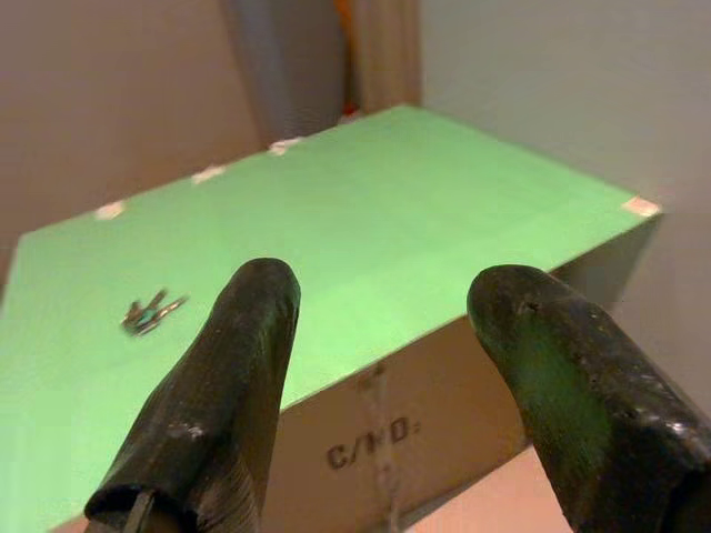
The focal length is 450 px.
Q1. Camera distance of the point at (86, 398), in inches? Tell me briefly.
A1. In camera coordinates, the point at (86, 398) has a depth of 14.1 inches.

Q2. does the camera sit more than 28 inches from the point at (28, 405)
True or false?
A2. false

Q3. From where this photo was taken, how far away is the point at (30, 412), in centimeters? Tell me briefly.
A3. Seen from the camera, the point at (30, 412) lies at a depth of 35.5 centimeters.

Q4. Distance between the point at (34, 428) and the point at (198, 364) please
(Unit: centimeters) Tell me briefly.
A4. The point at (34, 428) and the point at (198, 364) sit about 37.4 centimeters from each other.

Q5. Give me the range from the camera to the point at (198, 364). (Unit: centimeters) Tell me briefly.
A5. Relative to the camera, the point at (198, 364) sits at a depth of 6.3 centimeters.

